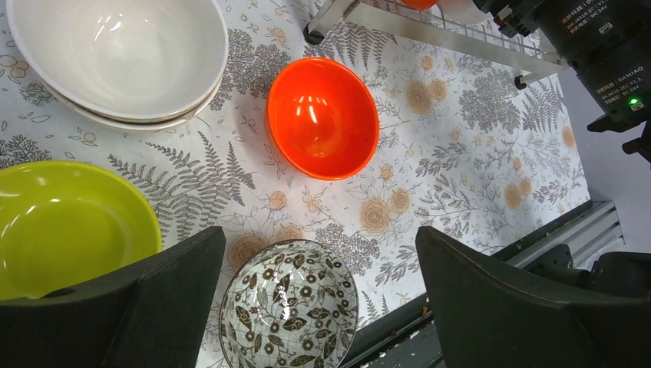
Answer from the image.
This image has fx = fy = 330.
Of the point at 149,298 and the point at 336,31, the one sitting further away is the point at 336,31.
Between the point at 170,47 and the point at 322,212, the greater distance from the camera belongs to the point at 322,212.
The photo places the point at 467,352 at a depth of 10 centimeters.
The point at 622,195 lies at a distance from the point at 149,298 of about 83 centimeters.
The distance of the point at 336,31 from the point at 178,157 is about 23 centimeters.
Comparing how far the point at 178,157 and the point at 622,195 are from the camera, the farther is the point at 622,195.
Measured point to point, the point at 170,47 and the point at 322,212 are 20 centimeters apart.
